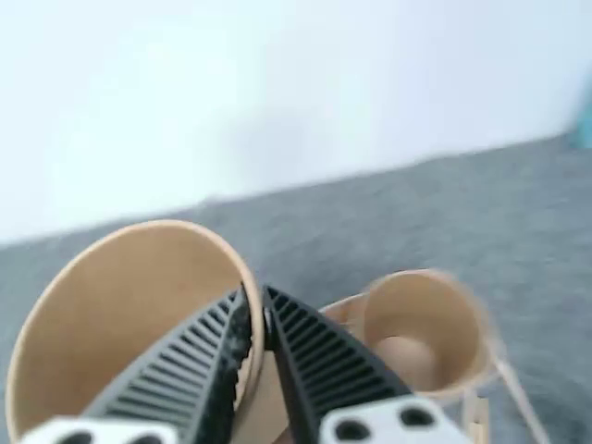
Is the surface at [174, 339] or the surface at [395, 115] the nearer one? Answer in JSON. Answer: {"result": "surface at [174, 339]"}
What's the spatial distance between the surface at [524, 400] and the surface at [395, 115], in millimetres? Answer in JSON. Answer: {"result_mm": 321}
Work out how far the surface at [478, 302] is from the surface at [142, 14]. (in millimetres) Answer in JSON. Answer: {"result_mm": 405}
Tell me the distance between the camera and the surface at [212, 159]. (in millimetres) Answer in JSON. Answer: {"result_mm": 477}
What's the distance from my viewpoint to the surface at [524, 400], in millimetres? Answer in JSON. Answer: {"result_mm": 370}
